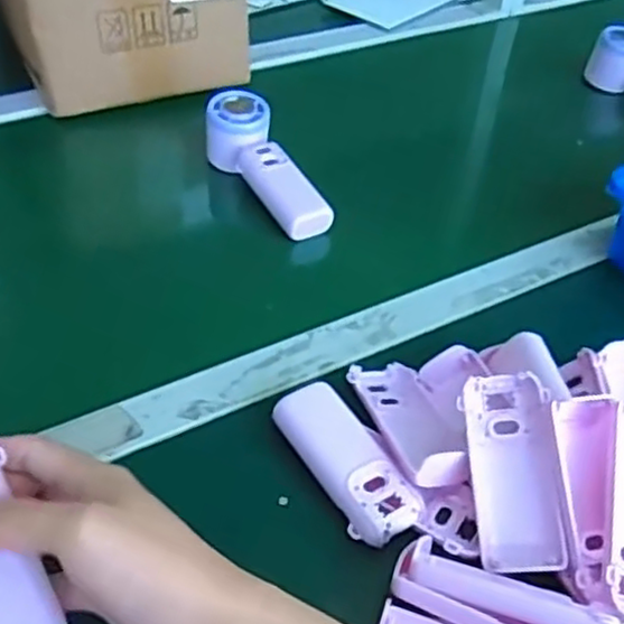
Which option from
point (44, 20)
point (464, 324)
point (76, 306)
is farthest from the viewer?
point (76, 306)

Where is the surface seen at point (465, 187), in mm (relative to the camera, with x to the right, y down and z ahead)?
(237, -192, 1193)

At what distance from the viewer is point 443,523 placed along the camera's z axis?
445mm

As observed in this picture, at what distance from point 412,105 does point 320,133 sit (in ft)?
0.555

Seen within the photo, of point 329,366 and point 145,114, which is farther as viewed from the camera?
point 145,114

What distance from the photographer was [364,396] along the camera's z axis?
492 mm

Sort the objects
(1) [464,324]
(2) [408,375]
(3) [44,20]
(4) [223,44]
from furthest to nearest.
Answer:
(4) [223,44], (3) [44,20], (1) [464,324], (2) [408,375]

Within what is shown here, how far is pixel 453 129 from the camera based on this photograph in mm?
1118

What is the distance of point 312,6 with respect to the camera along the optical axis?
3.293 ft

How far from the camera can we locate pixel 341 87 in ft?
3.051

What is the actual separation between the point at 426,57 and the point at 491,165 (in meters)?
0.247

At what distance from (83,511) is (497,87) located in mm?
973

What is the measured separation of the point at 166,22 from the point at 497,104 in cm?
57.2

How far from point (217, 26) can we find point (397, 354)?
0.412m

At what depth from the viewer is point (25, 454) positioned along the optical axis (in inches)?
13.91

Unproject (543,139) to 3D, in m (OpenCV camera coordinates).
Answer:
(0.364, -0.271, 1.217)

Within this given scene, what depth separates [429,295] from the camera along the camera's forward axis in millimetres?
593

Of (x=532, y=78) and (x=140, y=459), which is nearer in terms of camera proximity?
(x=140, y=459)

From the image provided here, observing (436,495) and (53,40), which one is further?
(53,40)

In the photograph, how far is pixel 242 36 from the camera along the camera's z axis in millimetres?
785

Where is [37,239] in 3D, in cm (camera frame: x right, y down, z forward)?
(-29.6, -7.8, 82.5)

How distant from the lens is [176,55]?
0.763 metres

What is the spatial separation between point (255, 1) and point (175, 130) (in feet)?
0.931
